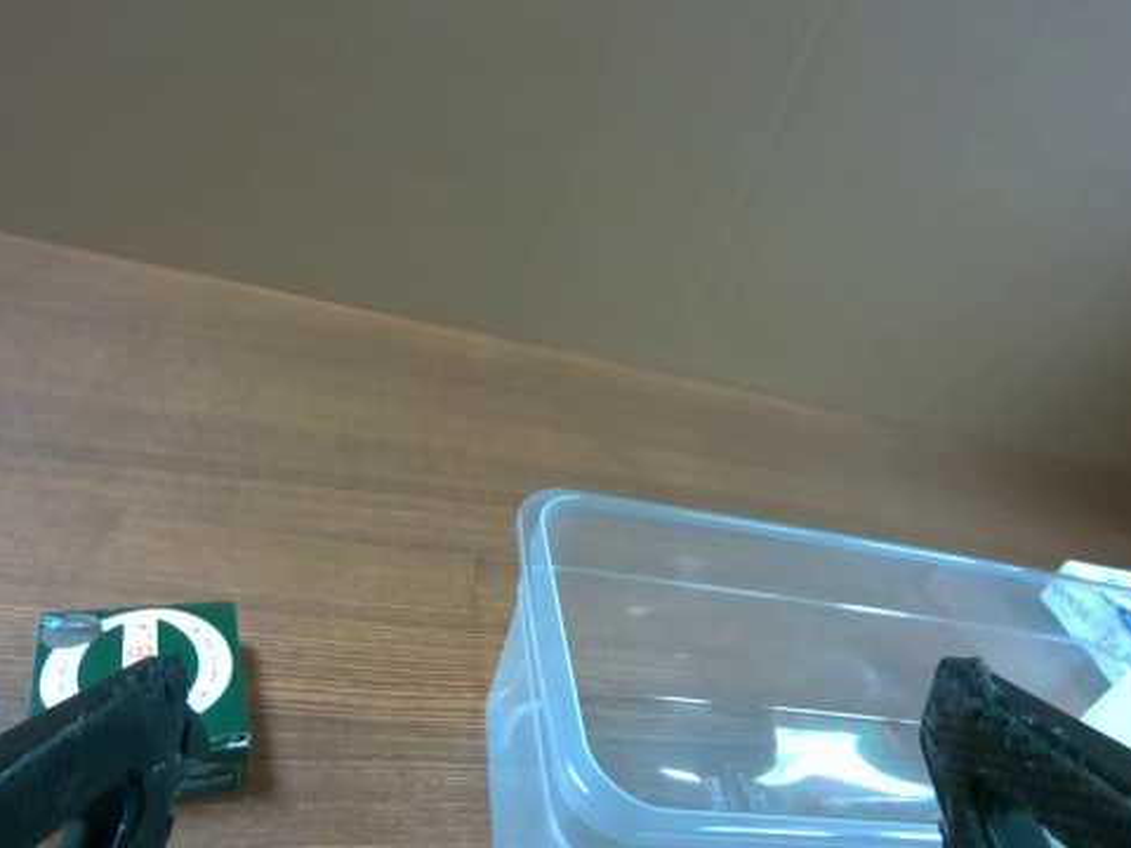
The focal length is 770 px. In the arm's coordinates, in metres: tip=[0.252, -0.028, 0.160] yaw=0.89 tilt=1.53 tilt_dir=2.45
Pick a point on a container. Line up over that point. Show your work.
Container: pixel (726, 646)
Going straight down, the gripper lands: below the image
Error right in the image ≈ 0.121 m
Error up in the image ≈ 0.181 m
Image right, in the arm's axes = (cos(yaw), sin(yaw)) = (cos(0.89), sin(0.89)) = (0.629, 0.777)
Image up, in the arm's axes = (-sin(yaw), cos(yaw)) = (-0.777, 0.629)
Move = error right × image right + error up × image up = 0.121 × (0.629, 0.777) + 0.181 × (-0.777, 0.629) = (-0.065, 0.208) m
Goal = tip + move = (0.252, -0.028) + (-0.065, 0.208) = (0.187, 0.180) m
Distance to move = √((-0.065)² + 0.208²) = 0.218 m
Already lined up (within 0.02 m)? 0.218 ≥ 0.02, so no
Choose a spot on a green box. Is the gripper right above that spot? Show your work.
Green box: pixel (187, 627)
Going straight down, the gripper lands: below the image
Error right in the image ≈ -0.091 m
Error up in the image ≈ 0.133 m
Image right, in the arm's axes = (cos(yaw), sin(yaw)) = (cos(0.89), sin(0.89)) = (0.629, 0.777)
Image up, in the arm's axes = (-sin(yaw), cos(yaw)) = (-0.777, 0.629)
Move = error right × image right + error up × image up = -0.091 × (0.629, 0.777) + 0.133 × (-0.777, 0.629) = (-0.161, 0.013) m
Goal = tip + move = (0.252, -0.028) + (-0.161, 0.013) = (0.091, -0.015) m
Distance to move = √((-0.161)² + 0.013²) = 0.162 m
Lined up (within 0.02 m)? 0.162 ≥ 0.02, so no
